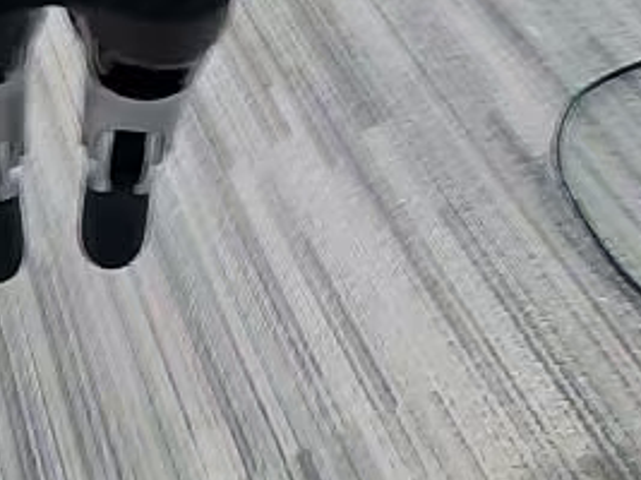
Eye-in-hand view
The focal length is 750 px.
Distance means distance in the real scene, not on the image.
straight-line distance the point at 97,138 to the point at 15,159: 22 mm
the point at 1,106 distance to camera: 112 mm
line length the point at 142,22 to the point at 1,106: 48 mm
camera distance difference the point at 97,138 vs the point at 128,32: 40 mm
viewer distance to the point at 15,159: 129 mm
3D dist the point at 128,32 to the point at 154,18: 4 mm
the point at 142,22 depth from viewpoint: 75 mm
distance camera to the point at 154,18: 75 mm
